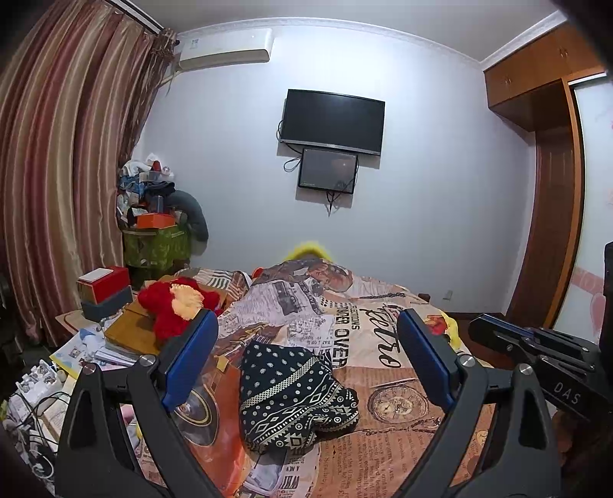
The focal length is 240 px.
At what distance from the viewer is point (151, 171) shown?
1.443 meters

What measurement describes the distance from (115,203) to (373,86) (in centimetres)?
220.5

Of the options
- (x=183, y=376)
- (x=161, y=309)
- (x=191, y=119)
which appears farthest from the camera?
(x=191, y=119)

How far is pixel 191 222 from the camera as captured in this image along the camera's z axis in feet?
5.490

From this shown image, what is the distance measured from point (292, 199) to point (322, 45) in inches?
54.94

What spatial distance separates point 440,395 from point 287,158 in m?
1.781

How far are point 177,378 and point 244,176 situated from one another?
181.3cm

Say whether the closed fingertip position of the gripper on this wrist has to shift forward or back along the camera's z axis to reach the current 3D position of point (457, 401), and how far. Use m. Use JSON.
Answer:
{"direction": "back", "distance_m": 0.079}

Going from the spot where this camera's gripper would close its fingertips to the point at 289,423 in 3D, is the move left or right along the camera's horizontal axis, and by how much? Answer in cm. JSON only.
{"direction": "left", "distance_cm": 2.8}

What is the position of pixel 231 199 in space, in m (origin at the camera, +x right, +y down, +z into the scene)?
(-0.598, -0.374, 1.766)

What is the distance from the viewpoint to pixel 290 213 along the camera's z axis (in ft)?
5.826

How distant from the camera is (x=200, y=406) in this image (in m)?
0.335

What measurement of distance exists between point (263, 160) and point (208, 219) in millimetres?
647

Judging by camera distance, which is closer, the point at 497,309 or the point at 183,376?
the point at 183,376

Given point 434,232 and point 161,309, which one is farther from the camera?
point 434,232

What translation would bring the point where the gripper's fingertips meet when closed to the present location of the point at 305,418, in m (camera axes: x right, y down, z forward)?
(-0.003, 0.240, 0.175)

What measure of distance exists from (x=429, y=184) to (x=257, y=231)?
1423 mm

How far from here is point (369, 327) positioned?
2.089ft

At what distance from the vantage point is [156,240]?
4.543ft

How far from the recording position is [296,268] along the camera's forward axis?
1.036 meters

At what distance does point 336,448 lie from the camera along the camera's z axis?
0.920 feet

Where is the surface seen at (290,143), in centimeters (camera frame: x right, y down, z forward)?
(-12.1, -75.5, 159.8)

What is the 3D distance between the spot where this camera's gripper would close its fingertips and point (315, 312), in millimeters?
711

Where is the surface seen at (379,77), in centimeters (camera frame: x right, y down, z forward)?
(58.5, -137.2, 147.7)

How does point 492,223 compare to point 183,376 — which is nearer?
point 183,376

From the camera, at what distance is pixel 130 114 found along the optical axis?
134.1cm

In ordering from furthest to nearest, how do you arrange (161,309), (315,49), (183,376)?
(315,49)
(161,309)
(183,376)
